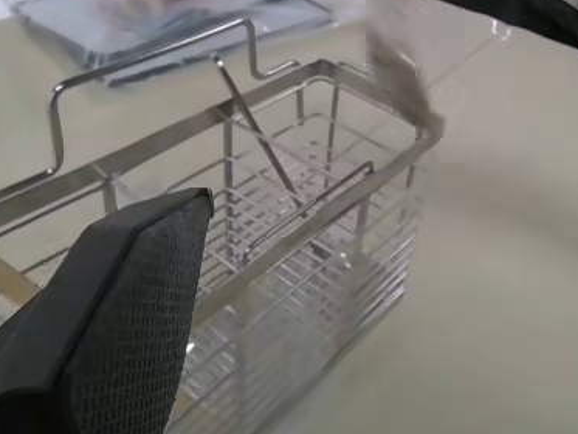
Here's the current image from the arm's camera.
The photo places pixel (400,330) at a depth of 370 mm.
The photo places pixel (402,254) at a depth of 349 mm.
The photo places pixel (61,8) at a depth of 641 mm.
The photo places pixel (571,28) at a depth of 214 mm.
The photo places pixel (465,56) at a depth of 666 mm.
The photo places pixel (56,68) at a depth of 611 mm.
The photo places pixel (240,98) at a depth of 291 mm.
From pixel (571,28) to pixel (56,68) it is 521 mm.
